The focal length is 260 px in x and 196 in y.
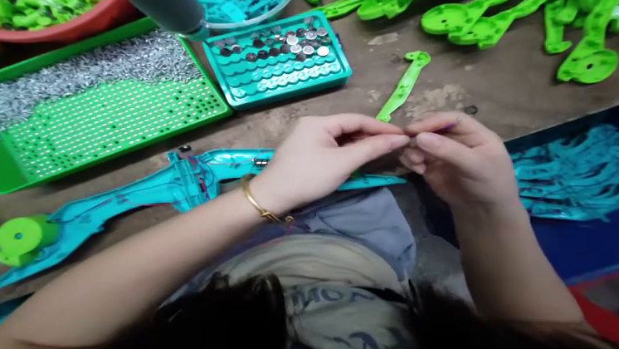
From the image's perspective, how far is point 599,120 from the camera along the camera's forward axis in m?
0.690

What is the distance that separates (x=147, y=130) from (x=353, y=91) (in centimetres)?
23.6

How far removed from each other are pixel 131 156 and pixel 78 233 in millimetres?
117

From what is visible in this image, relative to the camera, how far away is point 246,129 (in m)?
0.291

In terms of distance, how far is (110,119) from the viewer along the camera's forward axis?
0.276m

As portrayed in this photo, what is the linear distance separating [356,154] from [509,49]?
28.2 cm

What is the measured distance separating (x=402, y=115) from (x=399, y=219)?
23.3cm

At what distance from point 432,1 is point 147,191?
16.85 inches

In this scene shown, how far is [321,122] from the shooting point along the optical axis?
0.586 ft

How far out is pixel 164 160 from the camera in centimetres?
29.8

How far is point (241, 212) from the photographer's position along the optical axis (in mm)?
190

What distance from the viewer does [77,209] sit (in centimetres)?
29.7

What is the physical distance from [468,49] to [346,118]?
0.228 m

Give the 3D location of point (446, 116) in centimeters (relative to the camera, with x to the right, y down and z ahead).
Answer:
(10.3, -5.8, 19.2)

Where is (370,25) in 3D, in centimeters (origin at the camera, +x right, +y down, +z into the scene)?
(7.0, -22.4, 26.6)

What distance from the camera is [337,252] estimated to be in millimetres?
372

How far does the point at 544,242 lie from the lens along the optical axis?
2.142 ft

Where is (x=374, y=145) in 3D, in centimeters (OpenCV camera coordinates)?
(4.7, -2.9, 19.0)
